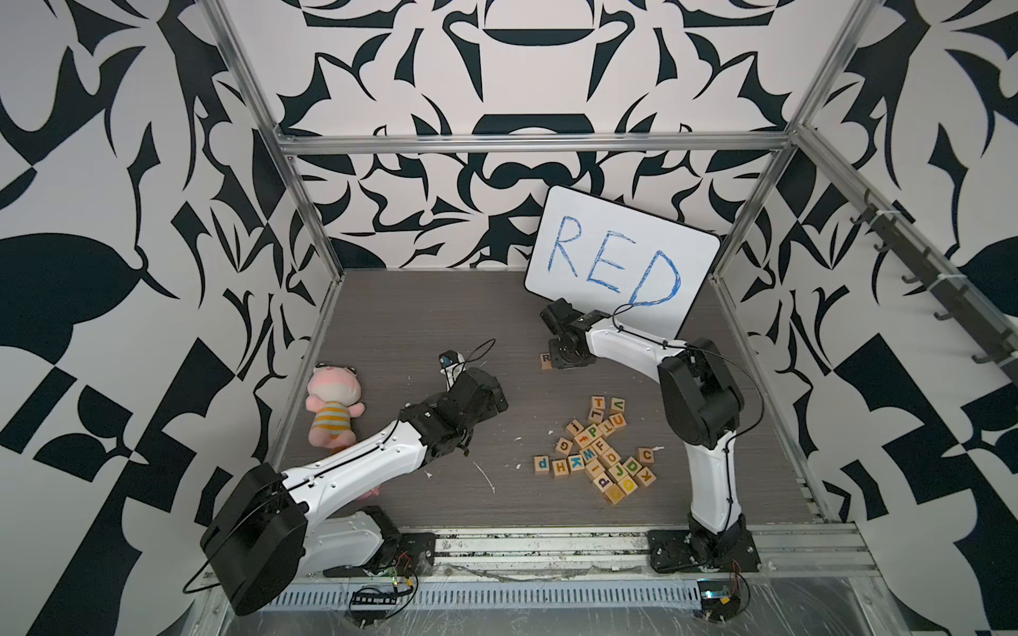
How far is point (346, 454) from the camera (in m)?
0.501
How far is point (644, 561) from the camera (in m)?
0.760
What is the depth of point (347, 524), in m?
0.593
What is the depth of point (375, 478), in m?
0.512
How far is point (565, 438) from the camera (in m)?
0.888
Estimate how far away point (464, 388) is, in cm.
63.0
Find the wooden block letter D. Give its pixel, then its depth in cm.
(631, 465), 83.6 cm
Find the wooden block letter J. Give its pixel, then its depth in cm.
(619, 471), 83.1 cm
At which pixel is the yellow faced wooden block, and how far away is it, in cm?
(613, 493), 80.4 cm
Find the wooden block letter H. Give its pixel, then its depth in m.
(560, 466), 0.835 m
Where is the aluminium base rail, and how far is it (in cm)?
(462, 556), 76.7 cm
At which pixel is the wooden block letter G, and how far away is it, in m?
(563, 447), 0.859 m
